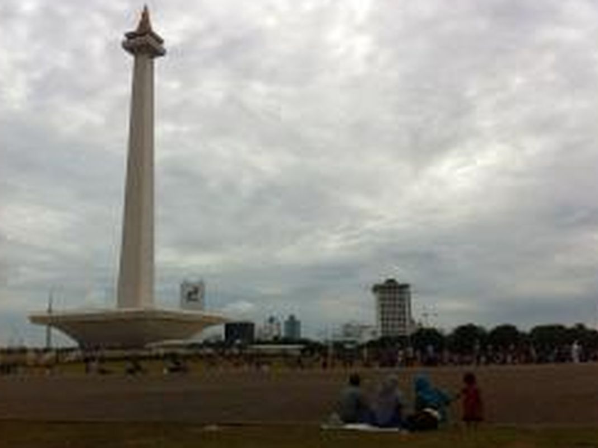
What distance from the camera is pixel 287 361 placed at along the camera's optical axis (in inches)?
2830

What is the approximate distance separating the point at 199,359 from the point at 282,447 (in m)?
64.1

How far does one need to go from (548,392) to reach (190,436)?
12.0 metres

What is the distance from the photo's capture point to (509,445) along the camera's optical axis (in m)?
13.0

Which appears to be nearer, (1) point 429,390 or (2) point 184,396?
(1) point 429,390

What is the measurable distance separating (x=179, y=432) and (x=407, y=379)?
19.3 metres

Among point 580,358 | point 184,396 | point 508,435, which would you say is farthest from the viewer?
point 580,358

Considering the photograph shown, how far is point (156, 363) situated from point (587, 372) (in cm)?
3768

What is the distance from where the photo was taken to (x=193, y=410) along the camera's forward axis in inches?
876

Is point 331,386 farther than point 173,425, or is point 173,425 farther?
point 331,386

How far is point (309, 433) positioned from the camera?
50.4 feet

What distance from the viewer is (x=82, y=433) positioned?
1671 cm

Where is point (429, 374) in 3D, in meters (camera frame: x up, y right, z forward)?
(-5.68, 4.89, 37.13)

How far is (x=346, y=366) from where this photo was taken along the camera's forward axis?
58.5 metres

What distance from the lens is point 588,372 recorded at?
123 ft

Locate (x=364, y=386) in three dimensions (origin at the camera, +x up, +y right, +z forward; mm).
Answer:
(-4992, 2010, 30302)

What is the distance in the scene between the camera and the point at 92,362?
68.0 m

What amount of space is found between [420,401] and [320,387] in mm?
14289

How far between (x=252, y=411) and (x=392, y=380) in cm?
581

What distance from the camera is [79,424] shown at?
19.0m

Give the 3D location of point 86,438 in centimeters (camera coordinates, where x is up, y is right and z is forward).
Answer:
(-342, -338, 1574)

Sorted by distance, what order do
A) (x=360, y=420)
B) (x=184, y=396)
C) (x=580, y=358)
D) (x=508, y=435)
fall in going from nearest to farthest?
(x=508, y=435) < (x=360, y=420) < (x=184, y=396) < (x=580, y=358)

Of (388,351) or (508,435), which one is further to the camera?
(388,351)
